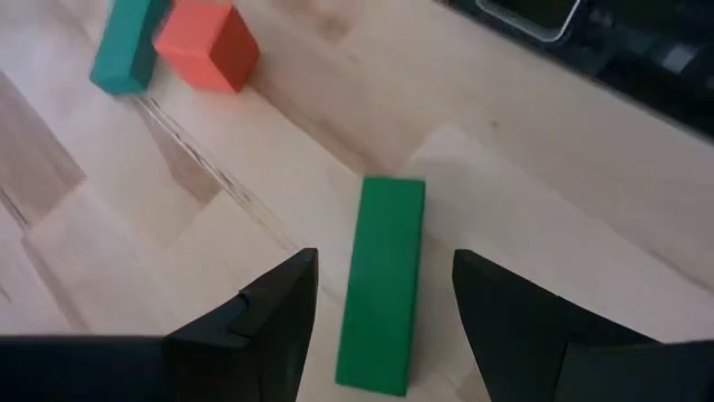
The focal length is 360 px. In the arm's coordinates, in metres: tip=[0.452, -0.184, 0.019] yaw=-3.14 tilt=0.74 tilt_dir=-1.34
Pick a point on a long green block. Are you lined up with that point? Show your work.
Long green block: pixel (380, 284)
Where the gripper would land if lowered straight down: (398, 275)
Gap right in the image: about -0.006 m
Gap up in the image: about -0.003 m
Image right, in the arm's axes = (cos(yaw), sin(yaw)) = (cos(-3.14), sin(-3.14)) = (-1.000, -0.002)
Image up, in the arm's axes = (-sin(yaw), cos(yaw)) = (0.002, -1.000)
Move = gap right * image right + gap up * image up = -0.006 * (-1.000, -0.002) + (-0.003) * (0.002, -1.000) = (0.006, 0.003) m
Goal = tip + move = (0.452, -0.184) + (0.006, 0.003) = (0.458, -0.181) m
Distance to move = sqrt(0.006^2 + 0.003^2) = 0.007 m
Lined up (within 0.02 m)? 0.007 < 0.02, so yes
